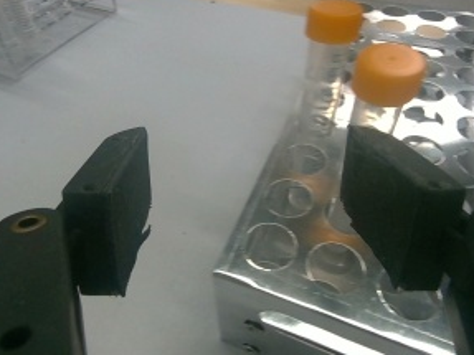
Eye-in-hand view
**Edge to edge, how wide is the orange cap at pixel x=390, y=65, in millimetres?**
19 millimetres

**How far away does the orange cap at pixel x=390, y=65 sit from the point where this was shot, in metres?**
0.109 metres

